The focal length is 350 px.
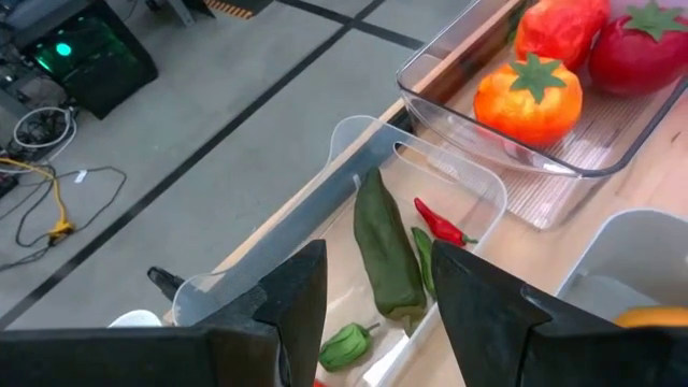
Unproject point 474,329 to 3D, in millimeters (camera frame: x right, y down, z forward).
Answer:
(28, 29, 77)

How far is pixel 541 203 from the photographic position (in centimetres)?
28.4

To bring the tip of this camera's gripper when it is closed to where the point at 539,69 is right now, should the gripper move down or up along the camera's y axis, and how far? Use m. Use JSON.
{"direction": "up", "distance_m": 0.121}

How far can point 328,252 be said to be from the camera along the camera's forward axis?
30.9cm

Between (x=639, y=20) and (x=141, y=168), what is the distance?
199.9 cm

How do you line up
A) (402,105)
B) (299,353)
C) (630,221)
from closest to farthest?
(299,353)
(630,221)
(402,105)

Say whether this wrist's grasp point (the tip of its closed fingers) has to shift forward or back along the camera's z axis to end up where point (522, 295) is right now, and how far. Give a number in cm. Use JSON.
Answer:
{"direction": "back", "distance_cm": 4.0}

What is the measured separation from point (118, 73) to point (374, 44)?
154.7cm

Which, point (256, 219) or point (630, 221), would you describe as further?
point (256, 219)

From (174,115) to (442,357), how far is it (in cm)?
207.9

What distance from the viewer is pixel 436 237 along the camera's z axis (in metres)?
0.286

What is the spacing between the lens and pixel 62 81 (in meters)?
1.933

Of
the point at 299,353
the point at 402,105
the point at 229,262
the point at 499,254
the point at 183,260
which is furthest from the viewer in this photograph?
the point at 183,260

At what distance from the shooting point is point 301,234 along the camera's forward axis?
0.317 meters

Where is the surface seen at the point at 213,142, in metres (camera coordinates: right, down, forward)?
(-0.673, -0.275, 1.747)

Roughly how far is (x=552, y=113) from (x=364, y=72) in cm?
156.1

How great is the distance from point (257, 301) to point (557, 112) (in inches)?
10.93

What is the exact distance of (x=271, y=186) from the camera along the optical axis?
149.6 cm

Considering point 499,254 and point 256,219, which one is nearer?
point 499,254

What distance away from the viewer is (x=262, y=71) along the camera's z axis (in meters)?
1.955

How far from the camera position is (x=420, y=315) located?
24.4 cm

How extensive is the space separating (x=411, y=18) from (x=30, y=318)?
7.502 ft

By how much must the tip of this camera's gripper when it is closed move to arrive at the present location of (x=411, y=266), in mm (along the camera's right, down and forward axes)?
(35, 30, 139)

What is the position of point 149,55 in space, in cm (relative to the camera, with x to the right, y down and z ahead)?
(-127.3, -91.4, 222.6)

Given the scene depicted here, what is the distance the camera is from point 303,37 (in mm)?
2039

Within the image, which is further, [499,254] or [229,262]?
[229,262]

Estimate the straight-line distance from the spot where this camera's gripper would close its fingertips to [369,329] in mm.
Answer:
176
